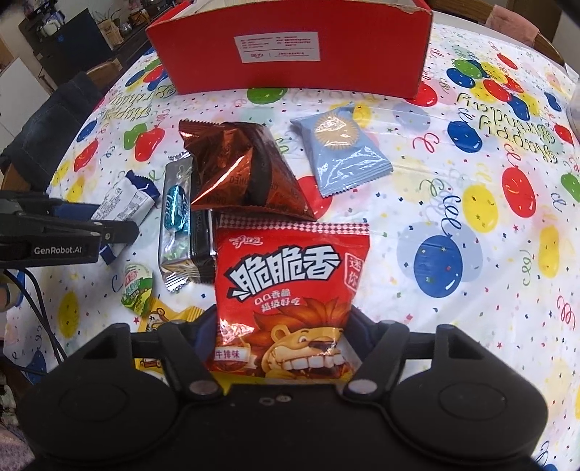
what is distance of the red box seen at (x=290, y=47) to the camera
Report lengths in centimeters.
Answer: 20.5
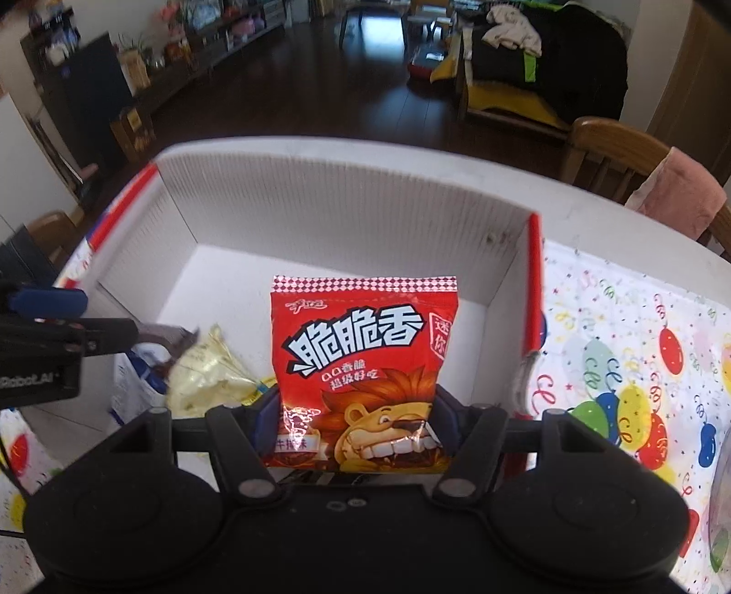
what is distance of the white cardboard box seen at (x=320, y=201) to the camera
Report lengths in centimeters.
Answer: 22.1
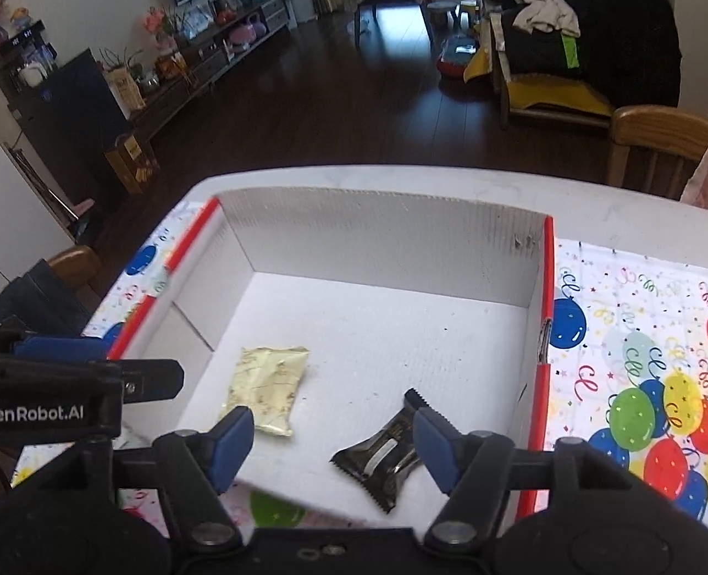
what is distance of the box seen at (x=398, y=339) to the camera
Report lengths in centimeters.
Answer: 34.2
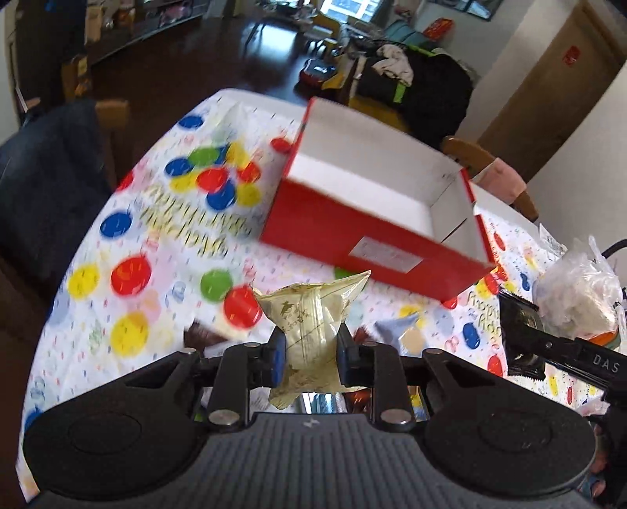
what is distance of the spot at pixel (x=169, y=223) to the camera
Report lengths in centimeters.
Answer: 31.8
